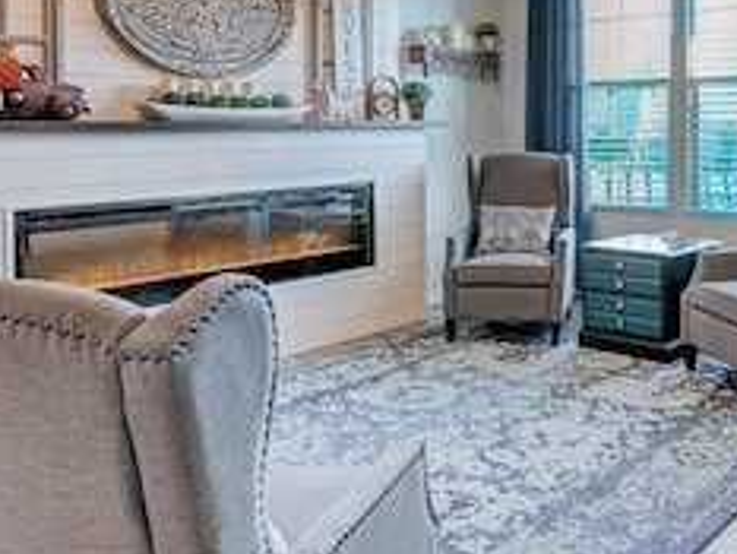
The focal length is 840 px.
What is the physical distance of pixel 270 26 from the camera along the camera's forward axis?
4430 millimetres

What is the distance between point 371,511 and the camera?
4.78 feet

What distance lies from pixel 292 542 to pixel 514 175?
3.48 metres

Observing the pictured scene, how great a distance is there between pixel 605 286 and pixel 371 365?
3.92ft

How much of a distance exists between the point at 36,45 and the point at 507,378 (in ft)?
8.17

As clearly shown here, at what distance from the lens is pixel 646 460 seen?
2877 millimetres

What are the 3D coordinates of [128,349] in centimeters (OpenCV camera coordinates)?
(-24, 7, 99)

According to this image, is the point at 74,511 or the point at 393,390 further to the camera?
the point at 393,390

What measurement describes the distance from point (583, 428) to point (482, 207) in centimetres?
184

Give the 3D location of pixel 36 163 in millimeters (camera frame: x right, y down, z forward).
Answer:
(-1280, -490, 3646)

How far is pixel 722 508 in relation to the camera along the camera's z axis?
2.52 m

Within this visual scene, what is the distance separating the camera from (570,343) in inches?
171

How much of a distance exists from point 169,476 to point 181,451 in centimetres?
3

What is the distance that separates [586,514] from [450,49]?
351cm

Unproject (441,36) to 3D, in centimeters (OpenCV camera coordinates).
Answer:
(48, -154, 522)

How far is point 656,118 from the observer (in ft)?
16.7

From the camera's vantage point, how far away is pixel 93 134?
376 cm

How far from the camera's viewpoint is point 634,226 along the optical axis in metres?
5.39

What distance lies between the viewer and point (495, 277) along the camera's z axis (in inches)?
172
